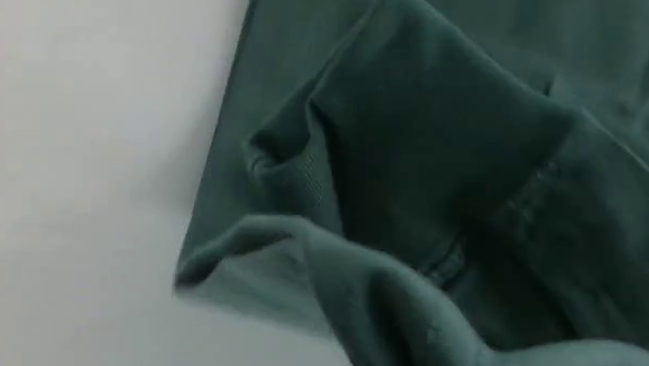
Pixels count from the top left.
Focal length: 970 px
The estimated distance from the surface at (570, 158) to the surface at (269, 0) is 4 in.
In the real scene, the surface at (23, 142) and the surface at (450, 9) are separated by 6 in, point to point.
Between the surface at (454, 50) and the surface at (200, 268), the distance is 4 in.
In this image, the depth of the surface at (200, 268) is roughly 13 in.
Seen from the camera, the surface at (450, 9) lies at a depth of 13 in.
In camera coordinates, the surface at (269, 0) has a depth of 13 in.
